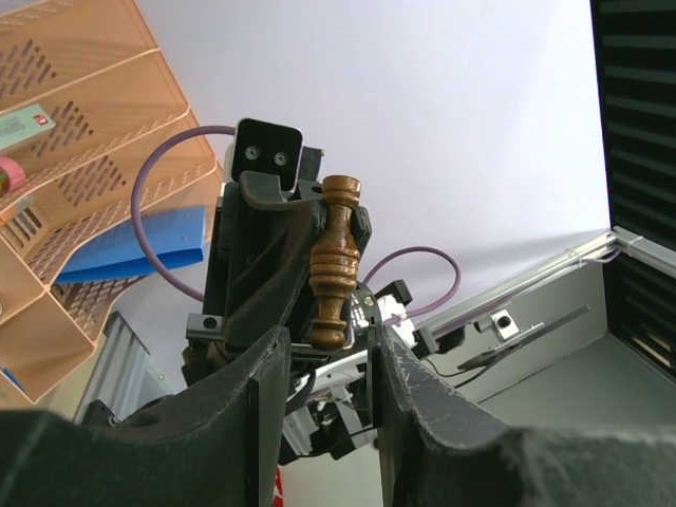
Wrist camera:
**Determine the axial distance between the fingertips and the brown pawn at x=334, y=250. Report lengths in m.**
around 0.018 m

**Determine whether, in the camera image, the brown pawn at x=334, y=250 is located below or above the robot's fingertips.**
above

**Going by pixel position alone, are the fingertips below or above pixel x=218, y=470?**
above

